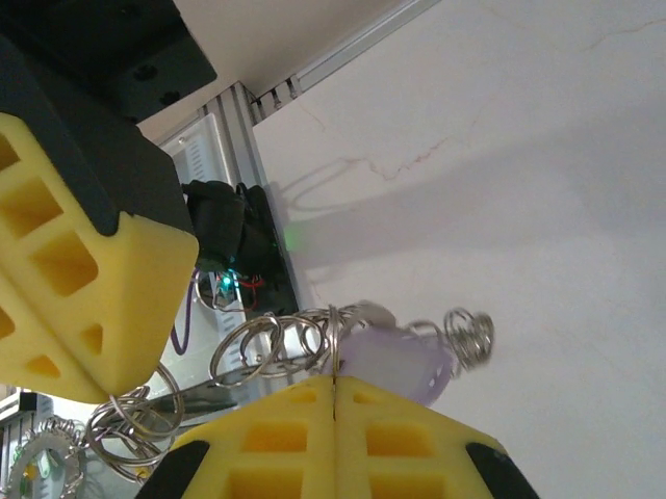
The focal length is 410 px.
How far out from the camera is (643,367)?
0.329m

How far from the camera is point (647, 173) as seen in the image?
0.369m

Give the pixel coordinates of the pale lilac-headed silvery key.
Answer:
[390,359]

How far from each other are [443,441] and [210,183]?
0.402 m

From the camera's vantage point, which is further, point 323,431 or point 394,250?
point 394,250

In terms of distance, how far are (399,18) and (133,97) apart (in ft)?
1.800

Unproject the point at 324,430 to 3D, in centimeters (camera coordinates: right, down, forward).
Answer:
(-0.1, 3.0, 6.7)

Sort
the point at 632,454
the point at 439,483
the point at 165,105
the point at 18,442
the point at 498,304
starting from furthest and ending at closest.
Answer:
the point at 18,442 → the point at 498,304 → the point at 632,454 → the point at 165,105 → the point at 439,483

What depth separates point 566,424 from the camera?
340mm

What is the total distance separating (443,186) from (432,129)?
0.077m

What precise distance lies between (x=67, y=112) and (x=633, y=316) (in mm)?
413

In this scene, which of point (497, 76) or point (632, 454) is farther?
point (497, 76)

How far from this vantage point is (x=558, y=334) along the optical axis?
363 millimetres

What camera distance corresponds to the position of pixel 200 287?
0.571 meters

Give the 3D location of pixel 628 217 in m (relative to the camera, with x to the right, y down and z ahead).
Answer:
(0.268, -0.029, 0.365)

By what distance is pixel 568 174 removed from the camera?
0.399 meters

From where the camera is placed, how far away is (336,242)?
49.4 cm

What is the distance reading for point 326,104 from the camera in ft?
1.865
